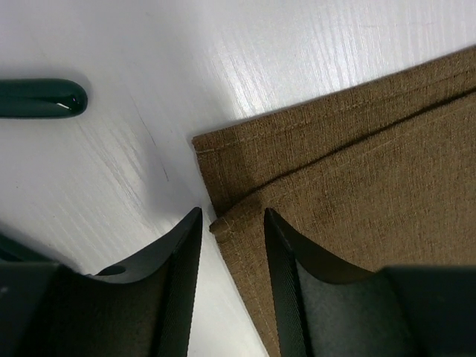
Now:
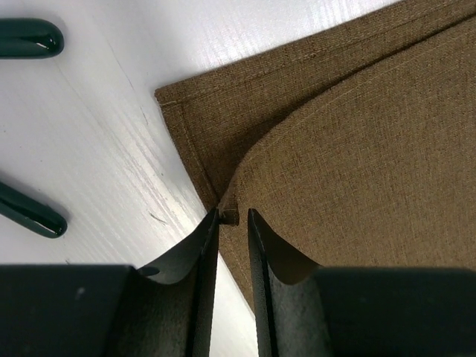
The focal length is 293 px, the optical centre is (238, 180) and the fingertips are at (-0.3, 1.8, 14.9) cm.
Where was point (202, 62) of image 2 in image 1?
[237, 113]
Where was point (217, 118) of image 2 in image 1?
[254, 166]
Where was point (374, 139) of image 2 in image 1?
[406, 188]
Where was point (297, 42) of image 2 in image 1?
[340, 94]
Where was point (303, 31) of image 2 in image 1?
[339, 86]
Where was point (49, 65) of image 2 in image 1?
[69, 123]
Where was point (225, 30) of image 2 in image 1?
[256, 87]
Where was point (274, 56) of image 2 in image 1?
[317, 106]
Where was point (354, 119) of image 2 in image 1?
[391, 170]
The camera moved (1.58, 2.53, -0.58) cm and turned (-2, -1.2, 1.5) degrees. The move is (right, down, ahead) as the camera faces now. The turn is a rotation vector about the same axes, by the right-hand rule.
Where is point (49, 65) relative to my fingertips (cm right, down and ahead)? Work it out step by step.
Match in image 1: (69, 123)
Lens distortion: small
Without the rotation = (69, 123) rotated by (2, 1.2, -1.5) degrees = (74, 117)
Parallax in y = 117 − 65 = 52 px
Pixels from centre = 117 − 180 = -63 px
Depth = (focal length × move down − pixels from centre × move ahead) / parallax = (293 × 2.53 − (-63) × (-0.58)) / 52 = (741.29 − 36.54) / 52 = 704.75 / 52 = 13.6 cm
Right of the camera ≈ -9.0 cm
Down from the camera ≈ -5.4 cm
From the fingertips = (right, down, depth) − fingertips = (-9.0, -5.4, 13.6) − (-0.3, 1.8, 14.9) = (-8.7, -7.2, -1.3) cm
Would the fingertips close on that exact spot? no
